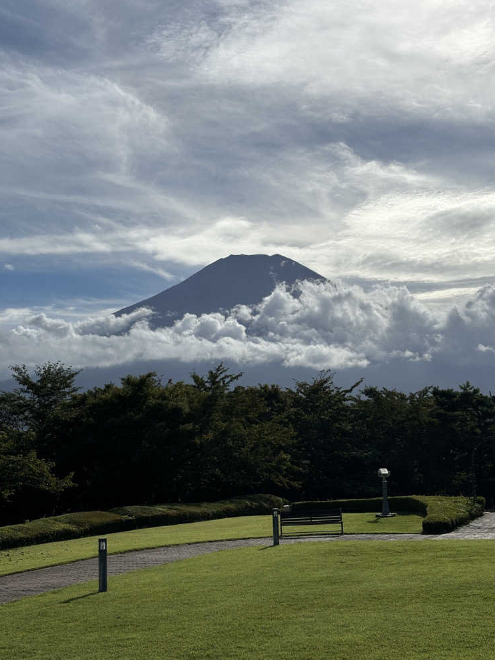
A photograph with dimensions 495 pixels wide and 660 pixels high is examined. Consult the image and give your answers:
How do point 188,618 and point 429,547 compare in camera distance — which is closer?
point 188,618

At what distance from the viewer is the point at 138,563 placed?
17.0 meters

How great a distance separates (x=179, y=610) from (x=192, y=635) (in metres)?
1.62

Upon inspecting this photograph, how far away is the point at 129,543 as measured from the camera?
21.3 meters

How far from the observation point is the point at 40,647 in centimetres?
908

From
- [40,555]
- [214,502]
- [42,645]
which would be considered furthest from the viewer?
[214,502]

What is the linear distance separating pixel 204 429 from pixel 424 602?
1128 inches

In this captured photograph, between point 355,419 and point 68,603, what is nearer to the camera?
point 68,603

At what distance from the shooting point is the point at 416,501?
29.4 metres

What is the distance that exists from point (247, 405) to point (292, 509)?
32.2 ft

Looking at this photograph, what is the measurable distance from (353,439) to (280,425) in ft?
23.5

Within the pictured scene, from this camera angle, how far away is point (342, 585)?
11.7 metres

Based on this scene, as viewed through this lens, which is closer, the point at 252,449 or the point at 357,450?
the point at 252,449

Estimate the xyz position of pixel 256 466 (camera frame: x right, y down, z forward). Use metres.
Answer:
(0.55, 8.00, 38.31)

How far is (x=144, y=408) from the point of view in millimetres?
36746

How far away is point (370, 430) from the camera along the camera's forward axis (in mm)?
48163

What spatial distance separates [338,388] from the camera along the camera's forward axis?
1906 inches

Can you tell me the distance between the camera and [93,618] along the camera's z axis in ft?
34.5

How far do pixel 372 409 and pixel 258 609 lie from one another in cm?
3951

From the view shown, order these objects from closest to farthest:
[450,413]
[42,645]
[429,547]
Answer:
[42,645]
[429,547]
[450,413]

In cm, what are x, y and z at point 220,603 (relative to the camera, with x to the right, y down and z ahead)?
(-45, 451, 1084)

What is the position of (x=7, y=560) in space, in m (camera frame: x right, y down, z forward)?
(-7.01, 6.75, 19.27)

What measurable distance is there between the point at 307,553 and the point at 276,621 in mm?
6664
